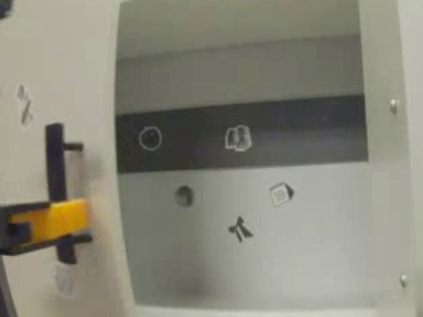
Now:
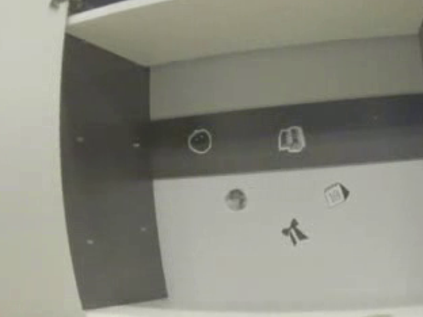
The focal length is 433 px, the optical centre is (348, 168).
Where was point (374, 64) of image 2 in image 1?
[321, 64]
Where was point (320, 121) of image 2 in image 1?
[267, 120]
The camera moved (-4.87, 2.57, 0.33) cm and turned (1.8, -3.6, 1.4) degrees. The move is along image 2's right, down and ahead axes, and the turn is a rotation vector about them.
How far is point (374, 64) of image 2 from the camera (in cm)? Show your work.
Same point in image 1: (321, 64)
Lens distortion: too large to triangulate
Depth by eye ≈ 73.8 cm
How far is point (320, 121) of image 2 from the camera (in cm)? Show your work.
Same point in image 1: (267, 120)
Lens distortion: too large to triangulate
Depth by eye ≈ 75.3 cm
